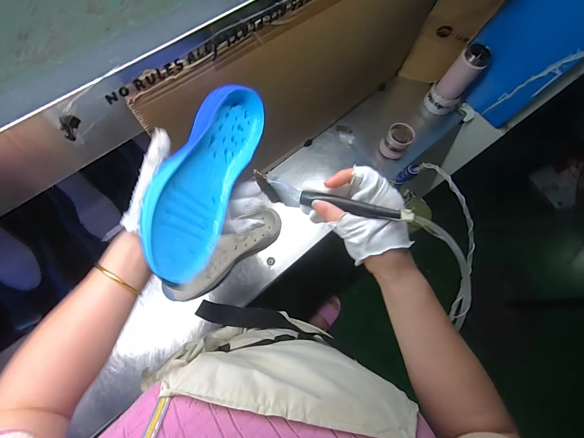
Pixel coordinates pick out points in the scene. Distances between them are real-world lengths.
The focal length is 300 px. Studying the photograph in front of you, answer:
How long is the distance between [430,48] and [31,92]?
833 mm

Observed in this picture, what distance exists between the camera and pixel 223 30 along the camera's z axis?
344 millimetres

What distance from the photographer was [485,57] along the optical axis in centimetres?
68.8

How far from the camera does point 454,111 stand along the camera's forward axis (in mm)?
866

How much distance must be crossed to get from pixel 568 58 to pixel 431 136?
1.000ft

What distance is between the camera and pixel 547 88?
68.8 cm

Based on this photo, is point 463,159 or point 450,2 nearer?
point 450,2

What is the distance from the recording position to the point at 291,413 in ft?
0.74

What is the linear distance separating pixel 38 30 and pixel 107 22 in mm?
68

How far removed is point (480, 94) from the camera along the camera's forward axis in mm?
809

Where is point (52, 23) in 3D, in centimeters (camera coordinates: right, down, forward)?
(-24.8, -20.2, 30.6)

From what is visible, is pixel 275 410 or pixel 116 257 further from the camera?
pixel 116 257

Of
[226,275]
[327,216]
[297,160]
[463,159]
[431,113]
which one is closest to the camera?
[327,216]

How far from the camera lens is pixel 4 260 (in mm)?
621

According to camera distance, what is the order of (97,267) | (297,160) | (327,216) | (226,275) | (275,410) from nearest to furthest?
(275,410), (327,216), (97,267), (226,275), (297,160)

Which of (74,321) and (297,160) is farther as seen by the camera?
(297,160)

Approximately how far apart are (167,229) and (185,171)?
0.07 metres

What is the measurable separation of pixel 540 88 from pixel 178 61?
0.80m

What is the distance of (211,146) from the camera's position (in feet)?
1.21

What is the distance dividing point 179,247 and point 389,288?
0.24 meters

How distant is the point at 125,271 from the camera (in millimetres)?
332

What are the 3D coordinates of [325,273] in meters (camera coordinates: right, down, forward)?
(0.156, 0.256, 1.384)

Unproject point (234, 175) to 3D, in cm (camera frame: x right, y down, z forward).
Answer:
(-7.3, -5.6, 38.0)
